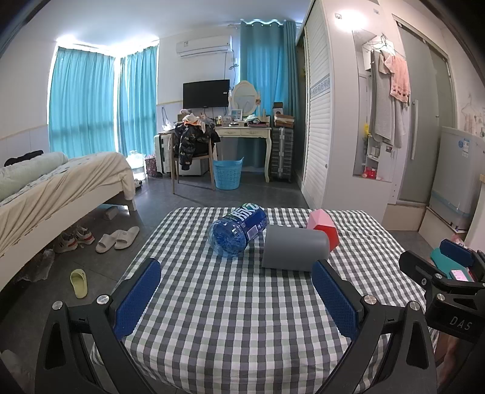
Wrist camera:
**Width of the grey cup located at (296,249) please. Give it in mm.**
~68 millimeters

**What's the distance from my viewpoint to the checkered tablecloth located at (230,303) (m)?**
~0.234 meters

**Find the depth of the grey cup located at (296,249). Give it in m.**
~0.260 meters

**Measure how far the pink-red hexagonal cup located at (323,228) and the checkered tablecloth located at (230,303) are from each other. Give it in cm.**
~20.0 centimeters

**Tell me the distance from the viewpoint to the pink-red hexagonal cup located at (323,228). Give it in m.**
~0.304 meters

